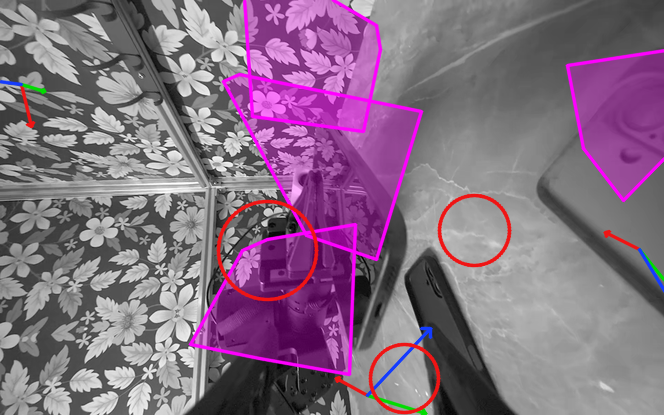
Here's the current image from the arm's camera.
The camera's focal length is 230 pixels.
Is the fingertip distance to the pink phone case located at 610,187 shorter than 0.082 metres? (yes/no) no
